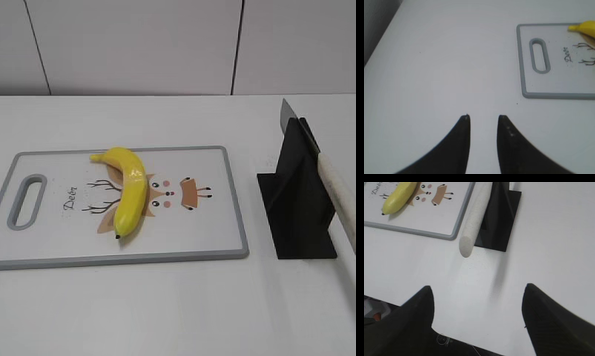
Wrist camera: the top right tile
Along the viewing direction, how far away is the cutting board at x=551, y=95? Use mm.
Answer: About 370 mm
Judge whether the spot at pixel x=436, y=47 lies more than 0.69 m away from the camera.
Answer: No
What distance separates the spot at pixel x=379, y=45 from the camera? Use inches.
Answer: About 20.0 in
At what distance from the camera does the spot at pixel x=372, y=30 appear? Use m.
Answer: About 0.547 m
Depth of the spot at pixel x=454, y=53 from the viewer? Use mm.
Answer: About 466 mm
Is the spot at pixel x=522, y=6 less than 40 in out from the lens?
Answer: Yes
